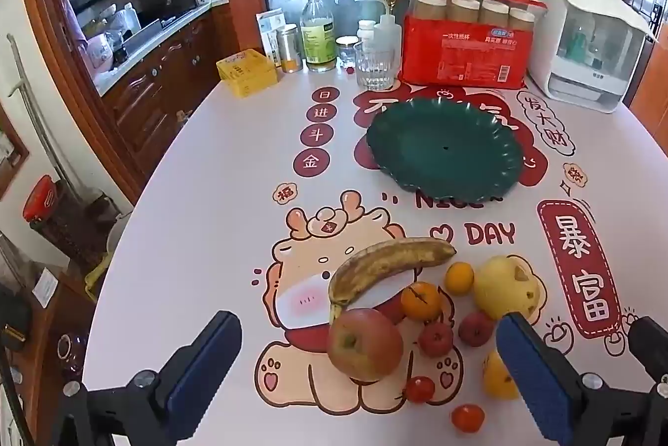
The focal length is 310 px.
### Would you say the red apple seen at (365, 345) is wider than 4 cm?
yes

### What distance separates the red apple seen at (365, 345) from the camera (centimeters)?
23.5 cm

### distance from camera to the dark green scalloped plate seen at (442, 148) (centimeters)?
44.6 cm

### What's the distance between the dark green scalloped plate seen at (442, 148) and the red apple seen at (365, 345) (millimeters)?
325 mm

